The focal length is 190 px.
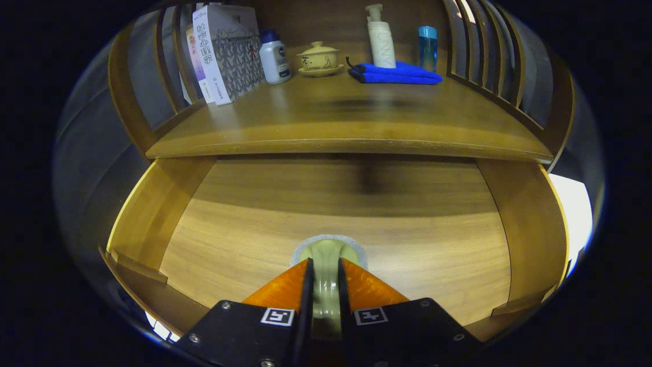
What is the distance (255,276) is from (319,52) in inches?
15.10

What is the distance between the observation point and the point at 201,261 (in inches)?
7.26

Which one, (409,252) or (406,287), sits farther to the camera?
(409,252)

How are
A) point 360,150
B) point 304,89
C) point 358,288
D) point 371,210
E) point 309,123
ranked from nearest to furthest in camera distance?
point 358,288
point 360,150
point 309,123
point 371,210
point 304,89

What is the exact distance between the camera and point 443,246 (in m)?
0.167

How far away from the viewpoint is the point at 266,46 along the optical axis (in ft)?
0.741

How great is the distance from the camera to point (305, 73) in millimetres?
288

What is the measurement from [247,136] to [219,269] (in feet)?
0.583

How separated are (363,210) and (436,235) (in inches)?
3.74

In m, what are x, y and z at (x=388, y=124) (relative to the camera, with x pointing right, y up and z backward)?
(0.051, 0.055, -0.141)

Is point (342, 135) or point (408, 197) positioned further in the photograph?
point (408, 197)

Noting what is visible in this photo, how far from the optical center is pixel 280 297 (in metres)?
0.083

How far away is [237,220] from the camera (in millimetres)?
226

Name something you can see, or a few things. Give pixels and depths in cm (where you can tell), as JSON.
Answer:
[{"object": "countertop stand books", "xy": [224, 53], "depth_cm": 19.6}, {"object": "blue cap", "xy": [268, 37]}, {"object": "folded blue cloth", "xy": [397, 74], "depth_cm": 22.4}, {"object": "blue bottle", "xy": [427, 46]}, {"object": "saucer", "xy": [321, 72], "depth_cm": 28.2}, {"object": "white pump bottle", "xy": [381, 38]}]

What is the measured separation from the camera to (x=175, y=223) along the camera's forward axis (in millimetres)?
227

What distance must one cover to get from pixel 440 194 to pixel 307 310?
22.2 cm

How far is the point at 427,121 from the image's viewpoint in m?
0.141

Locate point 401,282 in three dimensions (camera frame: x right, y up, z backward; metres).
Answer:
(0.074, -0.111, -0.150)
